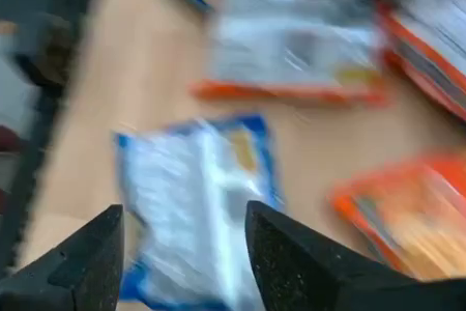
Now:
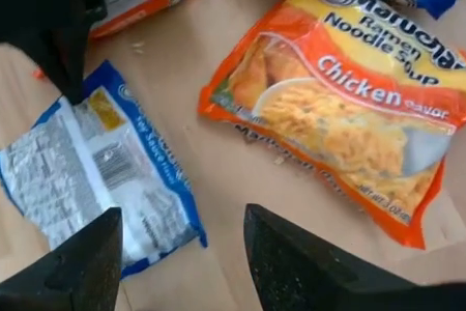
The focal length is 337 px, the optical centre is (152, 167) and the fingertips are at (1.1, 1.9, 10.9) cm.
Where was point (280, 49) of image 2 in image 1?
[440, 189]
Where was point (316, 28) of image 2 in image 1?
out of view
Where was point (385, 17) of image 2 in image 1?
out of view
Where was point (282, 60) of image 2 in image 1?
[437, 199]
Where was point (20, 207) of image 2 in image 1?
[129, 193]
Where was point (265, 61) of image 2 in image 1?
[421, 193]
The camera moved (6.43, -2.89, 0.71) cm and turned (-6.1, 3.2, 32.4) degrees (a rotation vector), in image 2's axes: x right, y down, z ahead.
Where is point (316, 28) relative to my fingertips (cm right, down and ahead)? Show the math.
Match in image 1: out of view, so can't triangulate
Depth ≈ 18.6 cm
Right of the camera ≈ 9.2 cm
Down from the camera ≈ -7.7 cm
From the fingertips = (right, down, depth) - fingertips = (9.2, -7.7, 18.6) - (1.1, 1.9, 10.9) = (8.1, -9.6, 7.7) cm
Between the fingers? no
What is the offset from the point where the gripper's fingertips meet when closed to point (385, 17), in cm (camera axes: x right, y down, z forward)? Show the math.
Match in image 1: out of view, so can't triangulate
Depth ≈ 18.5 cm
Right of the camera ≈ 13.0 cm
Down from the camera ≈ -8.4 cm
From the fingertips = (right, down, depth) - fingertips = (13.0, -8.4, 18.5) - (1.1, 1.9, 10.9) = (11.9, -10.3, 7.6) cm
Between the fingers? no
